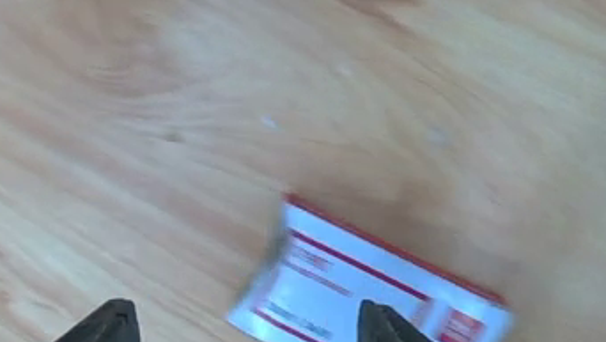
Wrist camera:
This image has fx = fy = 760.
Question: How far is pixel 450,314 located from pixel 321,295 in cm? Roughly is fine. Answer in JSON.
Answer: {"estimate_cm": 3}

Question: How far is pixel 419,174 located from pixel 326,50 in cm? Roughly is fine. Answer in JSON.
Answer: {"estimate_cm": 4}

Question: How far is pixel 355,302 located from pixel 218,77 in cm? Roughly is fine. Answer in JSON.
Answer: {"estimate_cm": 7}

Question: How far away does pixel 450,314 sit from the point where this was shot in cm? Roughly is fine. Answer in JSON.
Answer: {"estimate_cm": 20}

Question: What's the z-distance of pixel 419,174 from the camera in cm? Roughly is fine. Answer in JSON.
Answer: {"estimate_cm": 21}

